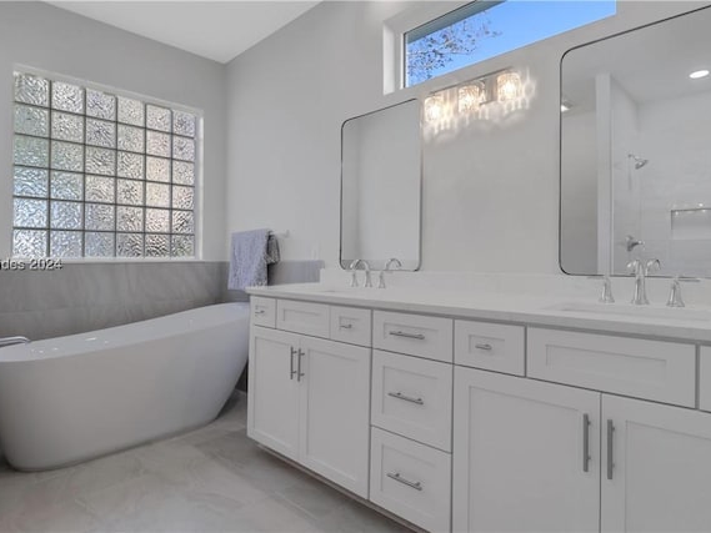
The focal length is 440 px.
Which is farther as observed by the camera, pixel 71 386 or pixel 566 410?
pixel 71 386

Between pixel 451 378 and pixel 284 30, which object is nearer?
pixel 451 378

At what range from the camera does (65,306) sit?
288cm

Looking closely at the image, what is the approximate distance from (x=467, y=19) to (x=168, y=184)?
2458 millimetres

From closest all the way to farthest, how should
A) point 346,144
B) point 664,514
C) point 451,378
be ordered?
point 664,514 < point 451,378 < point 346,144

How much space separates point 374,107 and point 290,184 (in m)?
0.85

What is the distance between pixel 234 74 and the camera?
359cm

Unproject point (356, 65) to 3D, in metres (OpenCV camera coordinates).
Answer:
(0.01, -1.18, 2.57)

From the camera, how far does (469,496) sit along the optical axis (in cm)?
135

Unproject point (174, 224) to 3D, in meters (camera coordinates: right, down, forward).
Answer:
(-1.42, -0.33, 3.48)

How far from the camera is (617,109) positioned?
64.2 inches

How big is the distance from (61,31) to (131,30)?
17.1 inches

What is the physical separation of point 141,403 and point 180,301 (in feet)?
3.83

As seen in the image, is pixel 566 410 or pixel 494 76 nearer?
pixel 566 410

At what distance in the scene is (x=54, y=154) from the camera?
9.52 feet

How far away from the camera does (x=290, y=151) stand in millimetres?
3034

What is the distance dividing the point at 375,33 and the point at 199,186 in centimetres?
193

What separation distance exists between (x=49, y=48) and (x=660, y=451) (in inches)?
147

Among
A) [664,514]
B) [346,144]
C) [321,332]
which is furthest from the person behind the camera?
[346,144]

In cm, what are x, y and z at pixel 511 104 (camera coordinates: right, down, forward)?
(68, -71, 189)

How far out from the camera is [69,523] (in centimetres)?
171

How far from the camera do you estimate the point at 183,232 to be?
11.6 ft

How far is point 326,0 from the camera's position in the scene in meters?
2.75
